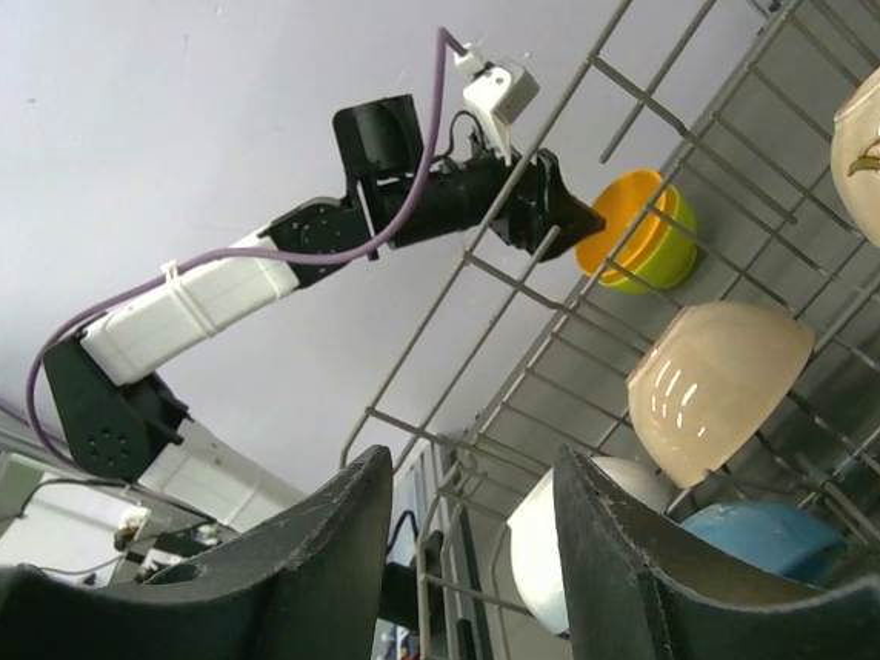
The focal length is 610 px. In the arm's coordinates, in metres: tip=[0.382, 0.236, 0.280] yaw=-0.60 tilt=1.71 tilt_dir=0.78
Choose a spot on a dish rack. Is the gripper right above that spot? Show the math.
Dish rack: at (868, 445)
Spot straight below the gripper: right of the image
Error right in the image: about 0.038 m, after correcting for the viewing angle (in raw pixels, the point is left of the landing spot)
Error up in the image: about 0.116 m
Image right, in the arm's axes = (cos(yaw), sin(yaw)) = (cos(-0.60), sin(-0.60)) = (0.825, -0.565)
Image up, in the arm's axes = (-sin(yaw), cos(yaw)) = (0.565, 0.825)
Move = error right * image right + error up * image up = 0.038 * (0.825, -0.565) + 0.116 * (0.565, 0.825) = (0.097, 0.074) m
Goal = tip + move = (0.382, 0.236) + (0.097, 0.074) = (0.479, 0.310) m
Distance to move = sqrt(0.097^2 + 0.074^2) = 0.122 m
Lined up (within 0.02 m)? 0.122 >= 0.02, so no
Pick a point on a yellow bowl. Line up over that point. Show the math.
Yellow bowl: at (660, 250)
Spot straight below the gripper: right of the image
Error right in the image: about 0.002 m
Error up in the image: about 0.383 m
Image right, in the arm's axes = (cos(yaw), sin(yaw)) = (cos(-0.60), sin(-0.60)) = (0.825, -0.565)
Image up, in the arm's axes = (-sin(yaw), cos(yaw)) = (0.565, 0.825)
Move = error right * image right + error up * image up = 0.002 * (0.825, -0.565) + 0.383 * (0.565, 0.825) = (0.218, 0.315) m
Goal = tip + move = (0.382, 0.236) + (0.218, 0.315) = (0.600, 0.551) m
Distance to move = sqrt(0.218^2 + 0.315^2) = 0.383 m
Lined up before moving (within 0.02 m)? 0.383 >= 0.02, so no
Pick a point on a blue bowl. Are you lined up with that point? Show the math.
Blue bowl: at (776, 537)
Spot straight below the gripper: right of the image
Error right in the image: about 0.001 m
Error up in the image: about 0.046 m
Image right, in the arm's axes = (cos(yaw), sin(yaw)) = (cos(-0.60), sin(-0.60)) = (0.825, -0.565)
Image up, in the arm's axes = (-sin(yaw), cos(yaw)) = (0.565, 0.825)
Move = error right * image right + error up * image up = 0.001 * (0.825, -0.565) + 0.046 * (0.565, 0.825) = (0.027, 0.037) m
Goal = tip + move = (0.382, 0.236) + (0.027, 0.037) = (0.409, 0.273) m
Distance to move = sqrt(0.027^2 + 0.037^2) = 0.046 m
Lined up (within 0.02 m)? 0.046 >= 0.02, so no
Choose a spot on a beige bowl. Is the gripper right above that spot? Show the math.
Beige bowl: at (725, 362)
Spot straight below the gripper: right of the image
Error right in the image: about 0.020 m, after correcting for the viewing angle (in raw pixels, the point is left of the landing spot)
Error up in the image: about 0.141 m
Image right, in the arm's axes = (cos(yaw), sin(yaw)) = (cos(-0.60), sin(-0.60)) = (0.825, -0.565)
Image up, in the arm's axes = (-sin(yaw), cos(yaw)) = (0.565, 0.825)
Move = error right * image right + error up * image up = 0.020 * (0.825, -0.565) + 0.141 * (0.565, 0.825) = (0.096, 0.105) m
Goal = tip + move = (0.382, 0.236) + (0.096, 0.105) = (0.478, 0.341) m
Distance to move = sqrt(0.096^2 + 0.105^2) = 0.142 m
Lined up (within 0.02 m)? 0.142 >= 0.02, so no
